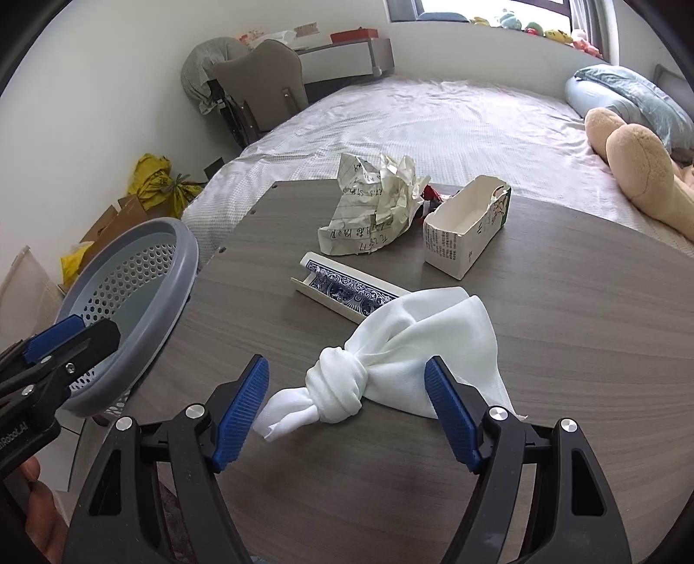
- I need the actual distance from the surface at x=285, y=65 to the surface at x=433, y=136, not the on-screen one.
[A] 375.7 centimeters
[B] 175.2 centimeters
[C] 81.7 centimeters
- C
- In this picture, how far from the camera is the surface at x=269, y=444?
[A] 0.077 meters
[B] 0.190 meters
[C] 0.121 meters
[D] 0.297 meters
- C
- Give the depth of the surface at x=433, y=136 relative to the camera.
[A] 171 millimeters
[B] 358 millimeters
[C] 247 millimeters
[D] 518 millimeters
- D
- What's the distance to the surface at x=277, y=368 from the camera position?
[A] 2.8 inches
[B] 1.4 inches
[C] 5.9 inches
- C
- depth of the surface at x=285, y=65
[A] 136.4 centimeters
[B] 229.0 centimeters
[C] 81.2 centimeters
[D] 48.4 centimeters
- C
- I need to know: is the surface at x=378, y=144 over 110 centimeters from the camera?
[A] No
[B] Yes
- A
